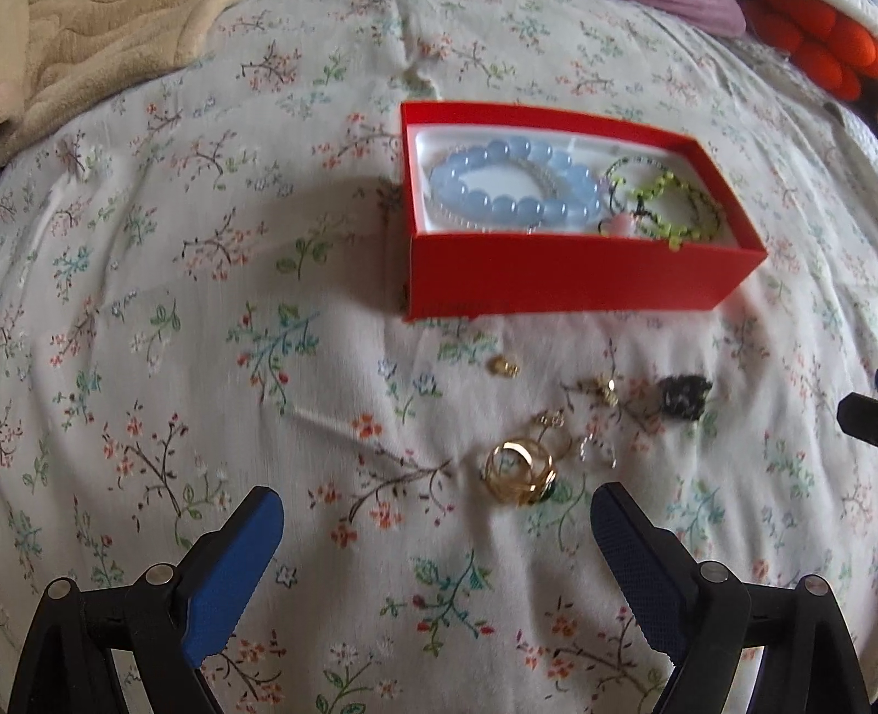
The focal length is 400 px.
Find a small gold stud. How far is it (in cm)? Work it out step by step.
Location: (504, 367)
Edges: (486, 362), (519, 369)
Size in the image = sqrt((519 - 486)^2 + (369 - 362)^2) = 34 px
Real size ≈ 1.5 cm
Depth = focal length * real size / size in the image = 400 * 1.5 / 34 = 17.6 cm
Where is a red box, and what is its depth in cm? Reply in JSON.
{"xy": [554, 273], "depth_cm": 15.7}
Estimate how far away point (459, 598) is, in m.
0.14
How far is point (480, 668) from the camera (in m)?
0.12
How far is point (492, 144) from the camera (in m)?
0.17
